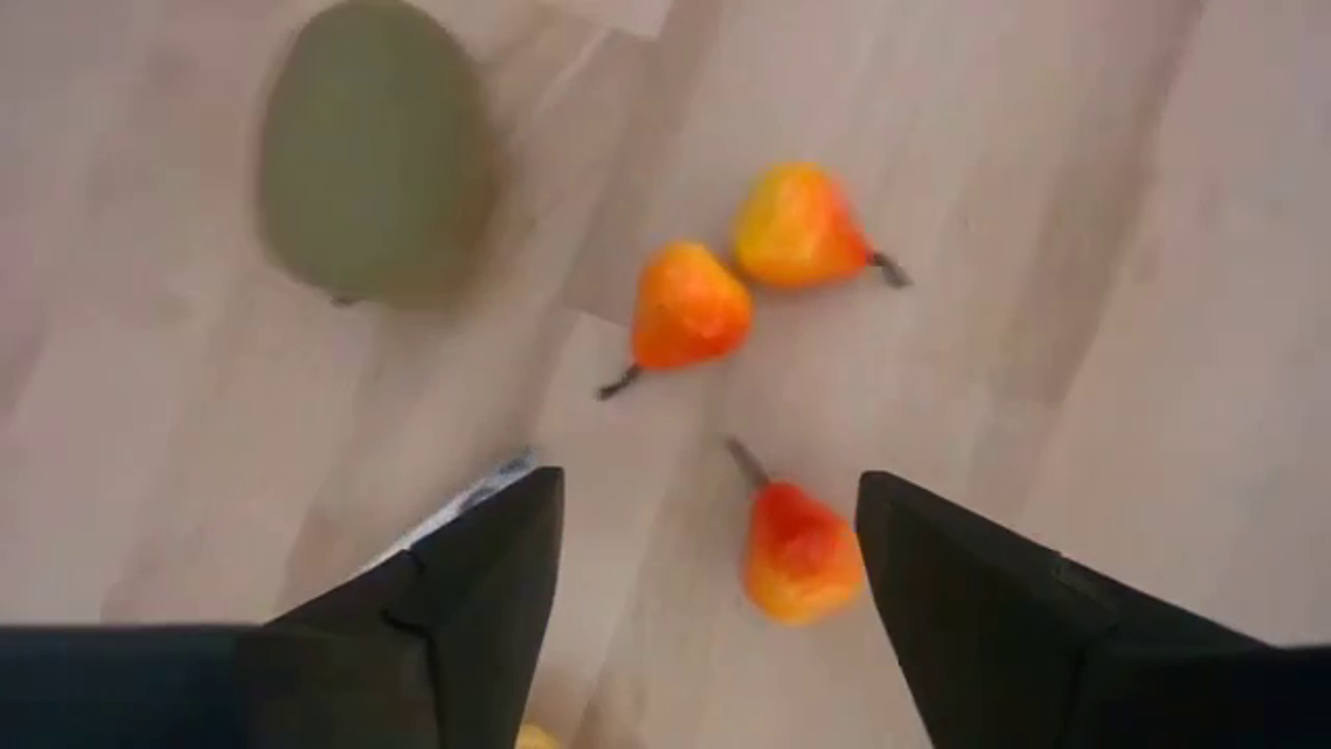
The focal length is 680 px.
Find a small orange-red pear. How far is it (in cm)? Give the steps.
Position in the image: (801, 246)
Opposite edges: (820, 168), (822, 283)
Apparent size = sqrt((822 - 820)**2 + (283 - 168)**2) = 115 px
Actual size ~ 2.8 cm
Distance = focal length * actual size / apparent size = 680 * 2.8 / 115 = 16.6 cm
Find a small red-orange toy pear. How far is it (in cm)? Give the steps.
Position in the image: (695, 304)
Opposite edges: (635, 315), (733, 350)
Apparent size = sqrt((733 - 635)**2 + (350 - 315)**2) = 104 px
Actual size ~ 2.6 cm
Distance = focal length * actual size / apparent size = 680 * 2.6 / 104 = 17.0 cm
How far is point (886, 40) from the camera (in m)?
0.188
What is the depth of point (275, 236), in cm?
14.7
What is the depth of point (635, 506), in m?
0.186
